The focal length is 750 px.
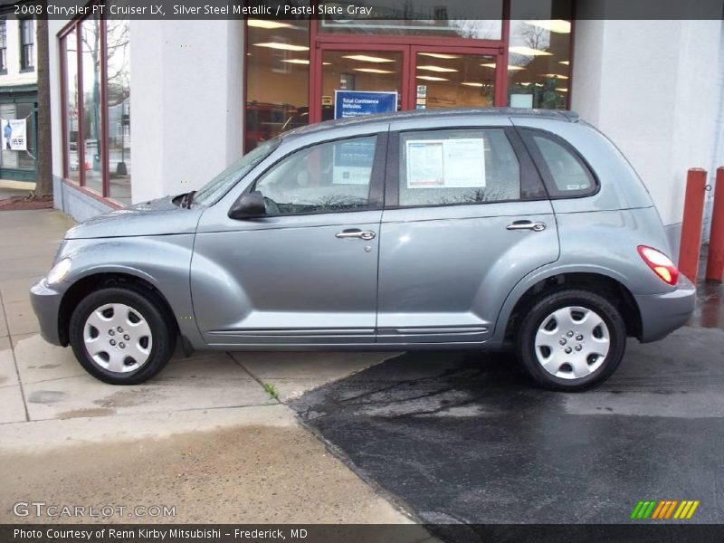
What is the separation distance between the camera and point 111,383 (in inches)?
199

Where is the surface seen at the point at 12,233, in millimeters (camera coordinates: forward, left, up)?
(12344, 5754, 633)

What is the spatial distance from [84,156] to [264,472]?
417 inches

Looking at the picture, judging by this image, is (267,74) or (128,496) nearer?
(128,496)

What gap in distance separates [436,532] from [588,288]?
229 cm

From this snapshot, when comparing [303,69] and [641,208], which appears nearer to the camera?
[641,208]

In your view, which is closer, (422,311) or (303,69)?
(422,311)

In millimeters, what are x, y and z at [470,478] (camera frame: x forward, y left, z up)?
(3816, -550, -1052)

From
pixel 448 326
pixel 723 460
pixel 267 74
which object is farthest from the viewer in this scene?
pixel 267 74

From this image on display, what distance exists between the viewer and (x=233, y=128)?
8523 mm

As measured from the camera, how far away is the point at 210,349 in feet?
16.5

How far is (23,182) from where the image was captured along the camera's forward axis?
22766mm

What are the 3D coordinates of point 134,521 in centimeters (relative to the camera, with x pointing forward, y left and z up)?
(338, 102, -113)

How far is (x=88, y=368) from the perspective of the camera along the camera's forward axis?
502cm

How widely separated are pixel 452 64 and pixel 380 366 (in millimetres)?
4824

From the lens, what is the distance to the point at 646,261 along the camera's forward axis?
482cm

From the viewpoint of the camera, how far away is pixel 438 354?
5914 millimetres

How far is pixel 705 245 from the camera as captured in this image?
10.5 m

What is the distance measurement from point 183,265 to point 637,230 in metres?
2.95

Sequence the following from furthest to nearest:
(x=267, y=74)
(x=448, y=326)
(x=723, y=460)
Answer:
(x=267, y=74) > (x=448, y=326) > (x=723, y=460)

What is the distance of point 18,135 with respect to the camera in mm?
22312

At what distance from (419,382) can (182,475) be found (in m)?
1.98

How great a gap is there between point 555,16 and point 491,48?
0.92m
